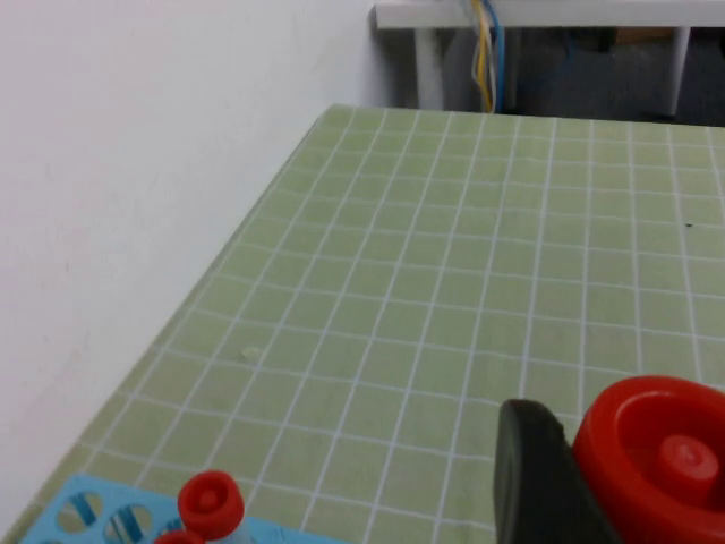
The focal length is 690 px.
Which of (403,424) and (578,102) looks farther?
(578,102)

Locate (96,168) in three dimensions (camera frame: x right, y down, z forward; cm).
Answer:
(-17.6, -7.3, 45.3)

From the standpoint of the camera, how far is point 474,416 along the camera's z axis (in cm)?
46.8

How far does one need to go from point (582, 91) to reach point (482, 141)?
4.820ft

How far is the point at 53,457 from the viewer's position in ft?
1.512

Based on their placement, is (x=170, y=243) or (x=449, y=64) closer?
(x=170, y=243)

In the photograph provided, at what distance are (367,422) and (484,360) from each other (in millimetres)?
101

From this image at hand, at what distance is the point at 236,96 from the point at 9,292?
29.0cm

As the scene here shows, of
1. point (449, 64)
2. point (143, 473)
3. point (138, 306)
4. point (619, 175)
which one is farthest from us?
point (449, 64)

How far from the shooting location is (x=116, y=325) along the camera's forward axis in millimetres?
501

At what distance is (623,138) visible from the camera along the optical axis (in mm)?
739

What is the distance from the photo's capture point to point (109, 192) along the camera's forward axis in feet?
1.541

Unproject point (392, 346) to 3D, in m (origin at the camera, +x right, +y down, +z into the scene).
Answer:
(0.020, 0.051, 0.525)

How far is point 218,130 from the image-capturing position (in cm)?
59.5

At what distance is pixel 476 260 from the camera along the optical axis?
59.9 cm

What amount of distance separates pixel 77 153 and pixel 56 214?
0.042 meters

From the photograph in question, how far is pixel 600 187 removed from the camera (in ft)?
2.204

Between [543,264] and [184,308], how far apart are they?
305 mm

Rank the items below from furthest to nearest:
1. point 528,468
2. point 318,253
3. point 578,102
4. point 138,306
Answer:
point 578,102
point 318,253
point 138,306
point 528,468

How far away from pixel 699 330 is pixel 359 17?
593 mm

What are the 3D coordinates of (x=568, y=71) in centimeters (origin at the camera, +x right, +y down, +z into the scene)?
(63.6, -65.6, 218.8)

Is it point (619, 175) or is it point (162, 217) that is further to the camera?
point (619, 175)

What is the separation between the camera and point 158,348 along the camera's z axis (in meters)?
0.542
